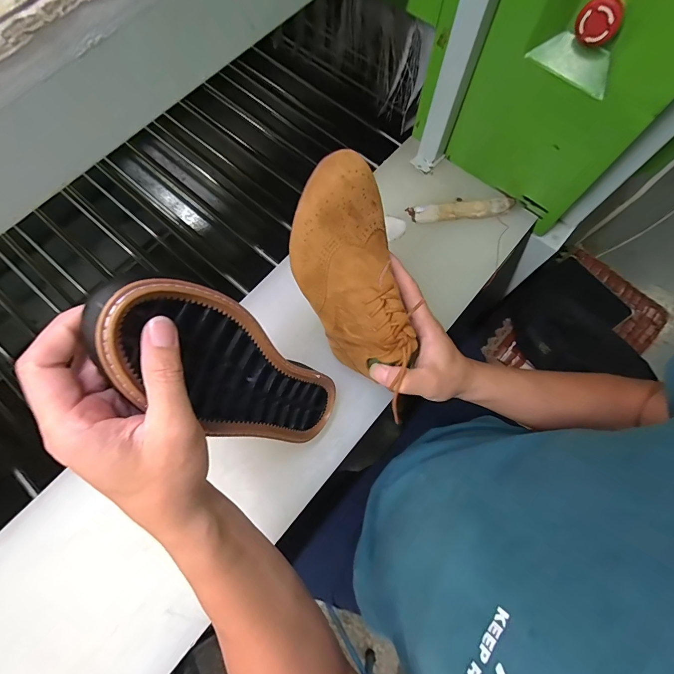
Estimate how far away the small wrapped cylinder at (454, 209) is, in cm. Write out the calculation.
Endpoints: (407, 213), (515, 204)
Physical size: about 15.9 cm
Size in the image = sqrt((515 - 407)^2 + (213 - 204)^2) = 108 px
Focal length: about 350 px
Distance from the camera = focal length * physical size / size in the image = 350 * 15.9 / 108 = 51.5 cm
